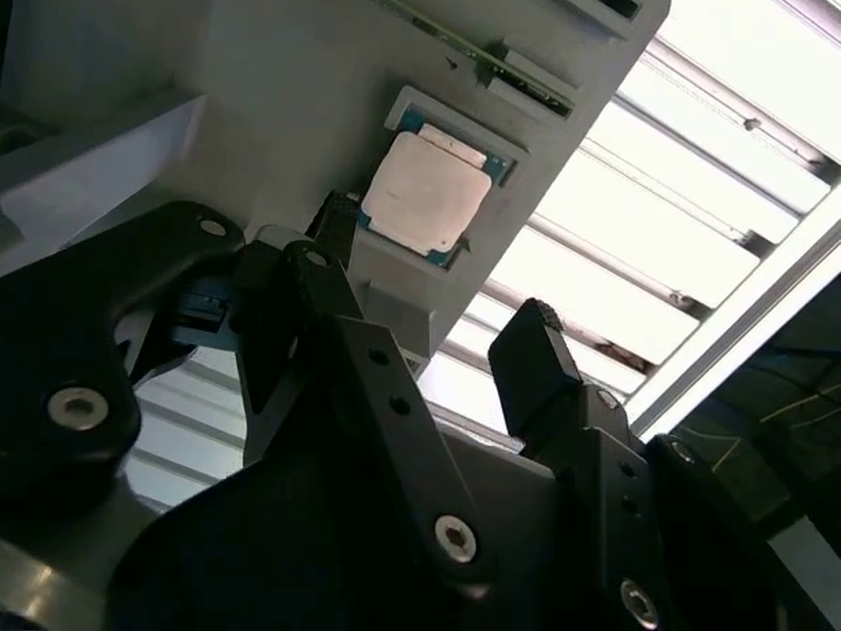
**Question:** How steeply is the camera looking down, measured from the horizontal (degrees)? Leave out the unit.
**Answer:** 57

